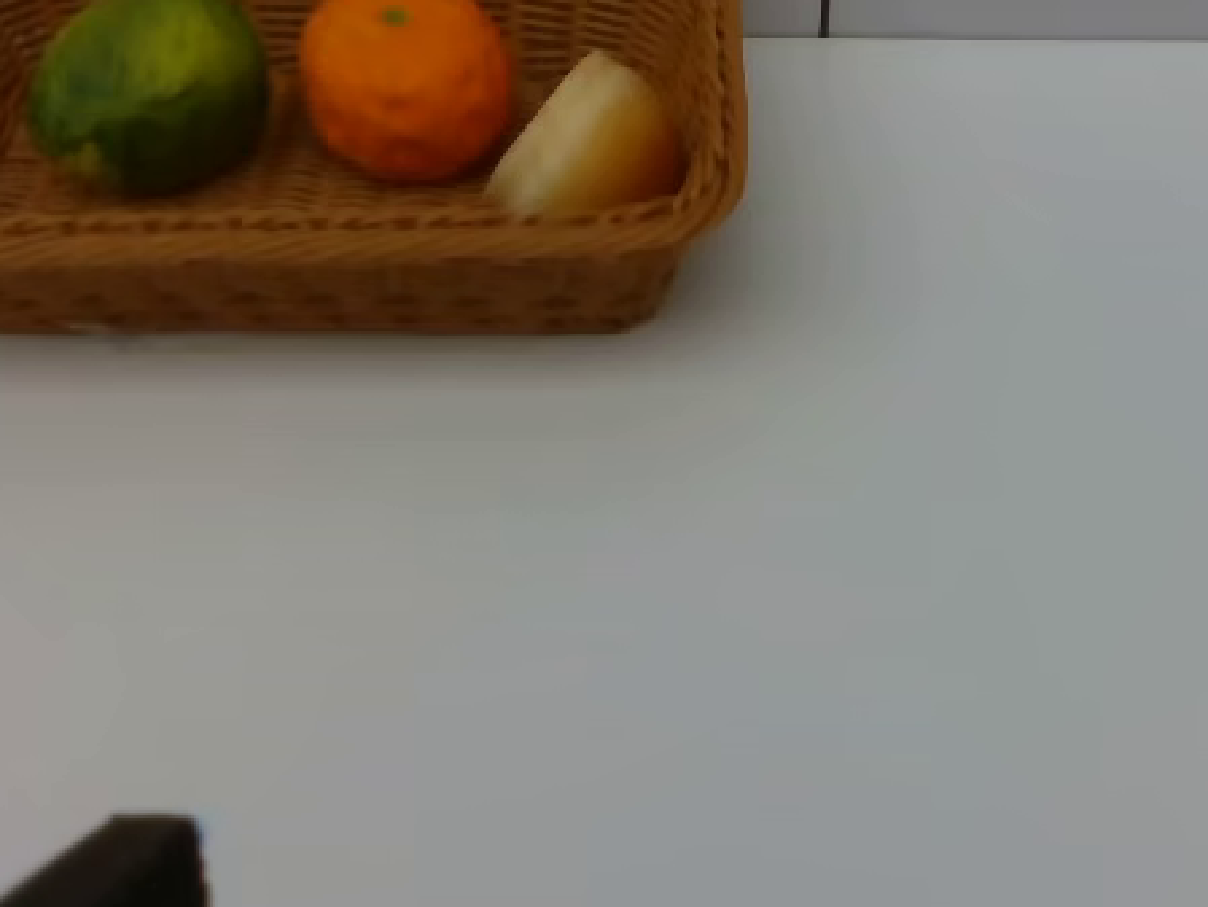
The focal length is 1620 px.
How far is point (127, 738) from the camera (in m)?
0.44
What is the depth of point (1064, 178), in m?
0.62
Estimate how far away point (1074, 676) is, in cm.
45.6
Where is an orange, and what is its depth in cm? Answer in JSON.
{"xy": [410, 68], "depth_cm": 54.5}
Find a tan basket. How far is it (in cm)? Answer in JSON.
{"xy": [294, 243], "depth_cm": 47.5}
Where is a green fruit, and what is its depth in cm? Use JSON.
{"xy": [152, 82], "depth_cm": 52.7}
